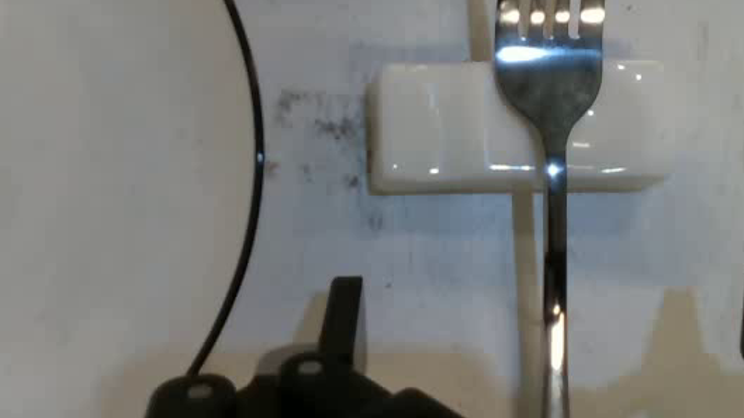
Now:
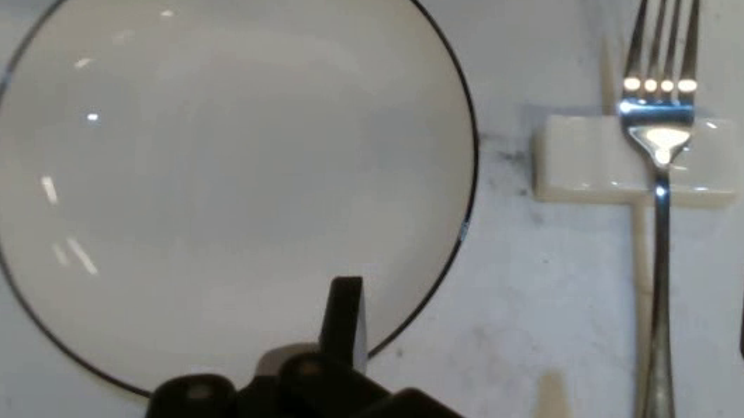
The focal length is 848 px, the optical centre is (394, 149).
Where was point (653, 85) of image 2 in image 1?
[540, 16]
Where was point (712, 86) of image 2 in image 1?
[629, 6]
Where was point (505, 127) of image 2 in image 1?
[325, 81]
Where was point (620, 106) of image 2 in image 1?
[494, 47]
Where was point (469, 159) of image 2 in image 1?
[254, 148]
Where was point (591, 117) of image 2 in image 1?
[449, 65]
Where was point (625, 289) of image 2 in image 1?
[504, 319]
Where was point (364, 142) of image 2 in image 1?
[102, 117]
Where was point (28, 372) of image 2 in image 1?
out of view
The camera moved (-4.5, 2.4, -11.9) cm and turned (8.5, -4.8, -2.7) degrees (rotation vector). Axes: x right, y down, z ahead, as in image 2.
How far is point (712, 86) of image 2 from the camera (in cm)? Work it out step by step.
In image 1: (629, 6)
Lens distortion: small
With the camera's turn undone = (629, 6) rotated by (-8.5, 4.8, 2.7) degrees = (708, 144)
Shift in y = 144 - 86 = 58 px
Pixels from centre = 144 - 149 = -5 px
Depth = (focal length × move down - pixels from centre × move ahead) / shift = (848 × 2.4 - (-5) × (-11.9)) / 58 = (2035.2 - 59.5) / 58 = 1975.7 / 58 = 34.1 cm
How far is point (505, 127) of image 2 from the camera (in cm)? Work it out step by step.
In image 1: (325, 81)
Lens distortion: small
With the camera's turn undone = (325, 81) rotated by (-8.5, 4.8, 2.7) degrees = (397, 206)
Shift in x = 397 - 505 = -108 px
Pixels from centre = 397 - 394 = 3 px
Depth = (focal length × move right - pixels from centre × move ahead) / shift = (848 × (-4.5) - 3 × (-11.9)) / (-108) = (-3816 - (-35.7)) / (-108) = -3780.3 / (-108) = 35.0 cm
